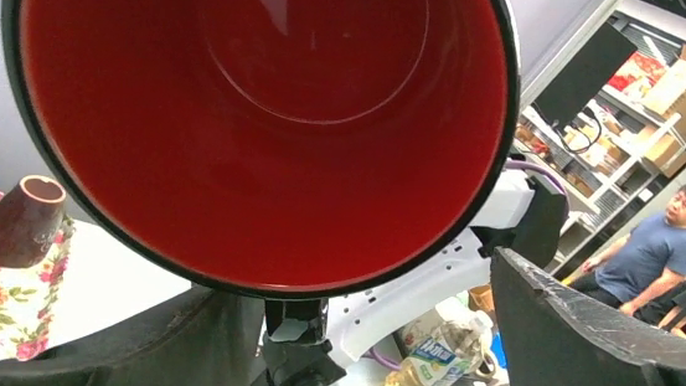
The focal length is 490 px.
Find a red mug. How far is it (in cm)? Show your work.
Pixel: (24, 222)
Edges: (4, 265), (41, 176)
Span in the image = sqrt((41 - 4)**2 + (265 - 176)**2) = 96 px
Actual span ~ 10.0 cm
Depth = focal length * actual span / span in the image = 490 * 10.0 / 96 = 51.0 cm
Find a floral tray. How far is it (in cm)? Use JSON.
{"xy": [21, 297], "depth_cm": 48.9}
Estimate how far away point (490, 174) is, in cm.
9.5
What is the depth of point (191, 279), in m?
0.11
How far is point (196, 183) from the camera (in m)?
0.12
